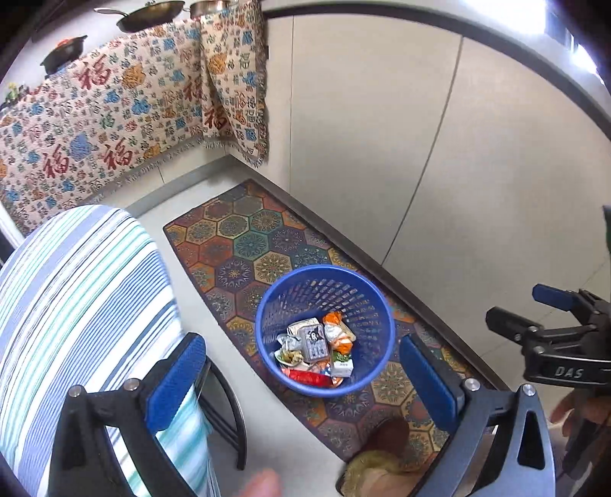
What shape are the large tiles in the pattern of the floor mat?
They are hexagons.
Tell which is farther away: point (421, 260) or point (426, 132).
point (421, 260)
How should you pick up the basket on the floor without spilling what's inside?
Grip it firmly by the rim and lift it slowly, keeping it level.
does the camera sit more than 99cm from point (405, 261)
no
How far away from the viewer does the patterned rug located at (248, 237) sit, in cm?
83.6
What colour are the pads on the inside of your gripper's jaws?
The pads are blue.
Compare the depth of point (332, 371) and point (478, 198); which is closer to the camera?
point (478, 198)
